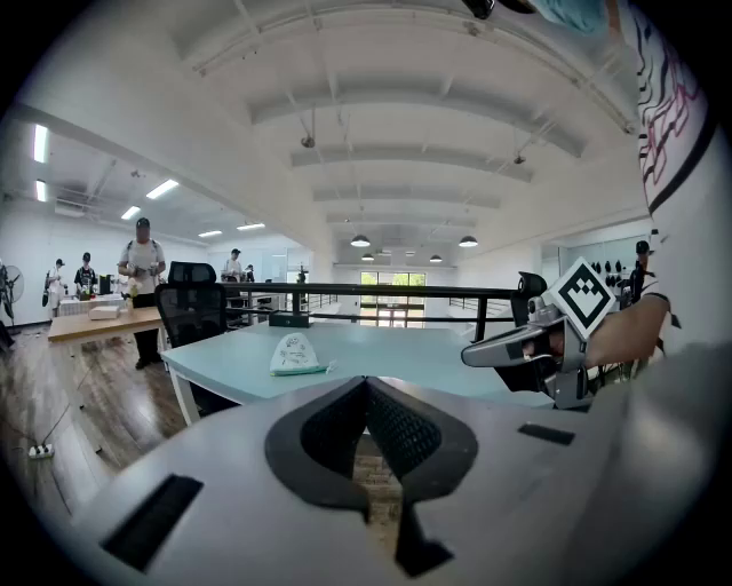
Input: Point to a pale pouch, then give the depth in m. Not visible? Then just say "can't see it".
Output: (295, 355), 0.5 metres
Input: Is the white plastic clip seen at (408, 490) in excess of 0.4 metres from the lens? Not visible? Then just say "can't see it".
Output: can't see it
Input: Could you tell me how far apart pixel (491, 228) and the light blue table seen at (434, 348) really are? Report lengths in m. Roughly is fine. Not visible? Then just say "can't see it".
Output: around 5.9 metres
